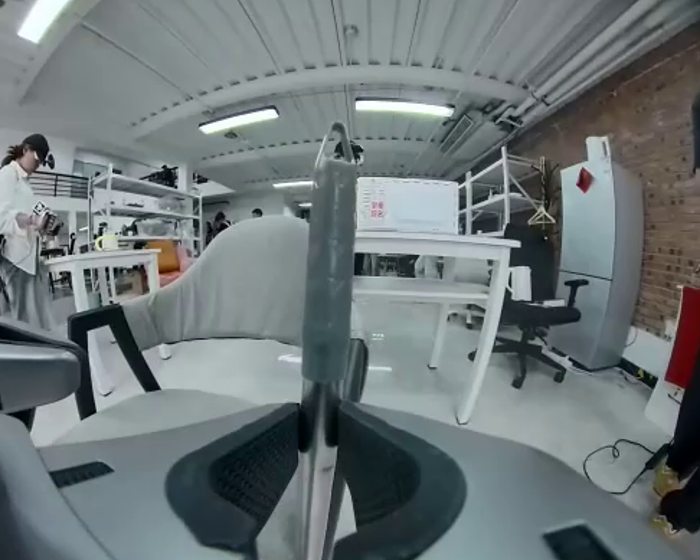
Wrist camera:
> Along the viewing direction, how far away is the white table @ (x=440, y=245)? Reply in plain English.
Estimated at 0.724 m.
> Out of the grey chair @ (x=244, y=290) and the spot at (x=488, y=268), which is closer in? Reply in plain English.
Looks like the grey chair @ (x=244, y=290).
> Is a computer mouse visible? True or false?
false
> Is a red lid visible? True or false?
false
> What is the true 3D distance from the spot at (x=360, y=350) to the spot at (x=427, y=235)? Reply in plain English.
About 0.592 m apart.
